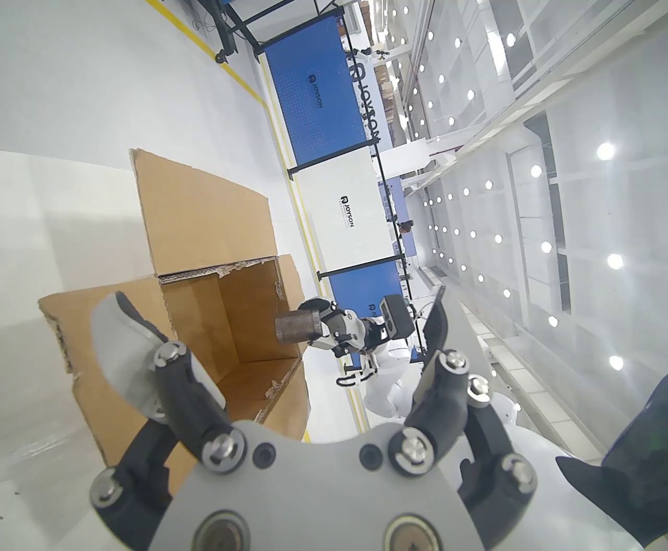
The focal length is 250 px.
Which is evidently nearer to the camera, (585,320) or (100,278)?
(100,278)

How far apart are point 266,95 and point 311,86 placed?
566 millimetres

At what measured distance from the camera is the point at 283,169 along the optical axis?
2.993 meters

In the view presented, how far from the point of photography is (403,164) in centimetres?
581.1

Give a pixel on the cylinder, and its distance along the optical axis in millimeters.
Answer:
(298, 326), 376 millimeters

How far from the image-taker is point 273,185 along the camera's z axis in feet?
8.527

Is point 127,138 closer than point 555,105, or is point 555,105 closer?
point 127,138

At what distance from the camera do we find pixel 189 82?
1.574m

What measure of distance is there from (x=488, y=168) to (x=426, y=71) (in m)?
3.095

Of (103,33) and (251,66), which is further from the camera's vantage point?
(251,66)

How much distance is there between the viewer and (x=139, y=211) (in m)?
0.402

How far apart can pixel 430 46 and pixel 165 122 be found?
24.172ft

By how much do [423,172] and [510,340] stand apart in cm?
482.3

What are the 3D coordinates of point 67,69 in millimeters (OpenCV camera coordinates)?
(-974, -815, 836)

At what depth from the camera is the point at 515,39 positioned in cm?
366.5

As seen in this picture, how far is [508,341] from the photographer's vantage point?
5.808 metres

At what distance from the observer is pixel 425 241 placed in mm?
7223

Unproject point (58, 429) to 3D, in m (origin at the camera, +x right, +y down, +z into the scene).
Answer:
(-0.278, 0.159, 0.239)
